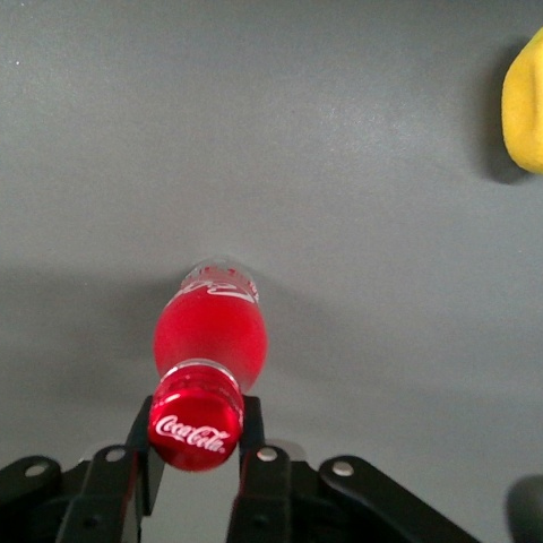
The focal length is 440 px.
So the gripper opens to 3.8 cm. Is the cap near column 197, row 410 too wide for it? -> No.
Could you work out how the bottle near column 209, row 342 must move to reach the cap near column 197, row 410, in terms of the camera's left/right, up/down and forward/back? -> Left by 0.2 cm, down by 1.2 cm, back by 4.0 cm.
